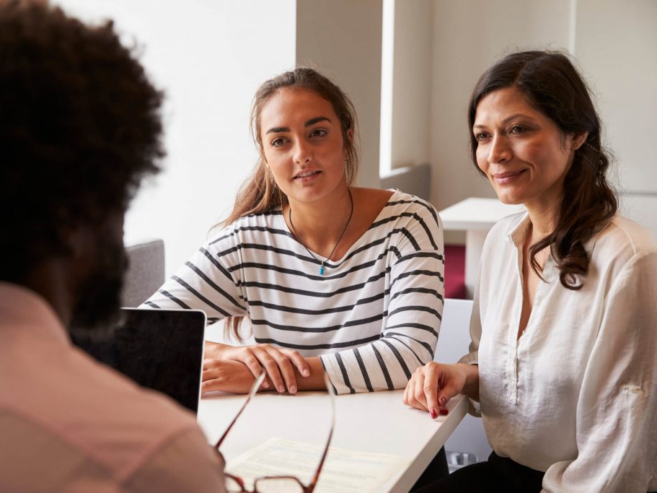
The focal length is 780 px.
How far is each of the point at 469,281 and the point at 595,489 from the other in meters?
2.10

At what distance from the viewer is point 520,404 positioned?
138cm

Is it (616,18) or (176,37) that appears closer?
(176,37)

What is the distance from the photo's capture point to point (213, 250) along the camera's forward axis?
167 cm

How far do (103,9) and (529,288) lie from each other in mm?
1937

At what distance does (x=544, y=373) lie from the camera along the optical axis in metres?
1.34

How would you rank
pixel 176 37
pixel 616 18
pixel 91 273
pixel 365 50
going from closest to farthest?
pixel 91 273, pixel 176 37, pixel 365 50, pixel 616 18

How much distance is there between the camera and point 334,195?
1.66m

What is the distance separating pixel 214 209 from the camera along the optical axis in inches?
106

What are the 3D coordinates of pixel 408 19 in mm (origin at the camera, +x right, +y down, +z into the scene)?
(473, -1342, 4590)

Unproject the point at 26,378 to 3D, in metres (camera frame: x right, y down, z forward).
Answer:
(-0.17, 0.07, 0.43)

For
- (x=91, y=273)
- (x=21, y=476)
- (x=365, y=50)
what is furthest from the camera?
(x=365, y=50)

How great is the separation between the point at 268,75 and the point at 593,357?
63.7 inches

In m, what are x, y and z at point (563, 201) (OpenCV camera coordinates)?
(0.44, -0.08, 1.45)

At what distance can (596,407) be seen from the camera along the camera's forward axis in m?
1.28

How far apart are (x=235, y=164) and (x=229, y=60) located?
13.7 inches

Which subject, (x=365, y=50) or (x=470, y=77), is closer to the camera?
(x=365, y=50)

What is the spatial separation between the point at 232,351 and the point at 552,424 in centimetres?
58

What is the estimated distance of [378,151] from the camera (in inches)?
132

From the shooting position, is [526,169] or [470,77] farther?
[470,77]

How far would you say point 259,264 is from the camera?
1653 millimetres

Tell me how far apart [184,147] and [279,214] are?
3.57ft

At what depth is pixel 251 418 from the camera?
1.23 m
